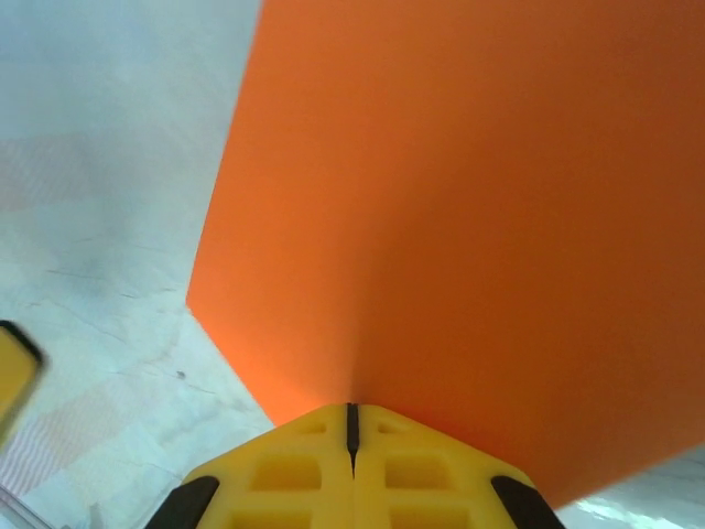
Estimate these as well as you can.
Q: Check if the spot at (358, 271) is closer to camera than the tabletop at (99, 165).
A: Yes.
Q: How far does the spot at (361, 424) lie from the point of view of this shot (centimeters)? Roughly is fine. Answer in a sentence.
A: From where the picture was taken, the spot at (361, 424) is about 8 centimeters away.
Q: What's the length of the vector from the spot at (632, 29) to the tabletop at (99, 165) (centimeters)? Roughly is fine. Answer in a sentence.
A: The tabletop at (99, 165) lies at a distance from the spot at (632, 29) of about 14 centimeters.
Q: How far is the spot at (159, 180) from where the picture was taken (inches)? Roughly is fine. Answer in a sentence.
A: The spot at (159, 180) has a depth from the camera of 5 inches.
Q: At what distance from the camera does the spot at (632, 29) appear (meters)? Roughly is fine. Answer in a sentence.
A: The spot at (632, 29) has a depth from the camera of 0.05 meters.
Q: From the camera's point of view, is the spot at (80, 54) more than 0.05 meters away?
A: Yes.
